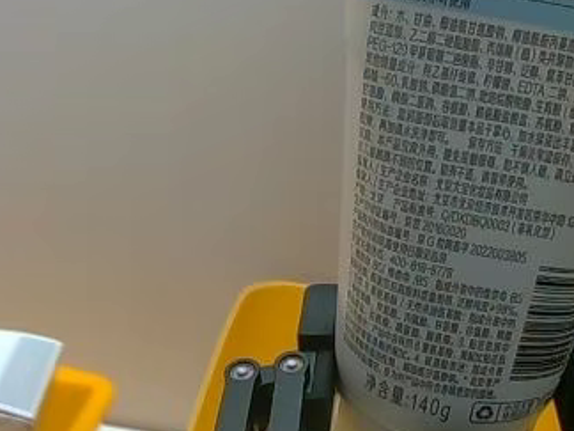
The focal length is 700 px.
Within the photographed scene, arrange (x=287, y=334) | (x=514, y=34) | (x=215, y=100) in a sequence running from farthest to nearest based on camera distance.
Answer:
(x=287, y=334) → (x=215, y=100) → (x=514, y=34)

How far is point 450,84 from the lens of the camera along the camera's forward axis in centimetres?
10.8

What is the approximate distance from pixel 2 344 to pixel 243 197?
14.8 centimetres

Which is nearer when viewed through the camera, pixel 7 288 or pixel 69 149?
pixel 69 149

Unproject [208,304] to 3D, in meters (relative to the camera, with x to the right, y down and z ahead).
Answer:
(-0.046, 0.053, 0.442)

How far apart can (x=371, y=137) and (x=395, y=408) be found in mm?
59

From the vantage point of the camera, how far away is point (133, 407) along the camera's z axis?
465 millimetres

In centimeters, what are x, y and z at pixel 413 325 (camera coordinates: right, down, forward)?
(2.5, 2.1, 13.5)

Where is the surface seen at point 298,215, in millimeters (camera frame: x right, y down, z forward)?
(8, 0, 422)

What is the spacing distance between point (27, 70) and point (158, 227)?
113mm

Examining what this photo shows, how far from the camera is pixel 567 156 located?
110 mm

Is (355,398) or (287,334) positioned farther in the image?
(287,334)

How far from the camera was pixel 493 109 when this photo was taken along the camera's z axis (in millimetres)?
108

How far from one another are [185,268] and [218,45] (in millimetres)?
135

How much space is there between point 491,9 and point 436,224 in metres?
0.040

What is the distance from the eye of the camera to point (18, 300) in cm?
44.8

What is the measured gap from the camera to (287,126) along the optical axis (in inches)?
15.98

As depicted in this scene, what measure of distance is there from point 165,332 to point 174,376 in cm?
3.0

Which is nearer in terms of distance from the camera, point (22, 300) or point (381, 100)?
point (381, 100)

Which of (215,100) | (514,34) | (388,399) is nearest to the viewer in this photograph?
(514,34)

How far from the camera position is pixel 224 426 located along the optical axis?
0.143m

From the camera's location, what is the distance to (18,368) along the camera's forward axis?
319 mm

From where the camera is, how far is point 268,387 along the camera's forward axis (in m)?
0.152
